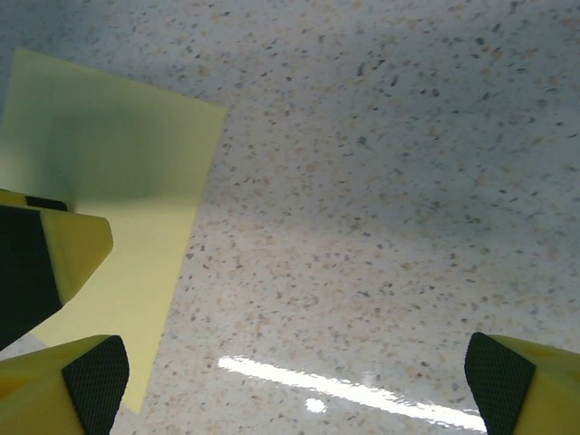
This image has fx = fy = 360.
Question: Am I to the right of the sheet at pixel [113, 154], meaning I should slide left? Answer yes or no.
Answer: yes

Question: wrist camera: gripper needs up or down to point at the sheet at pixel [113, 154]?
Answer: up

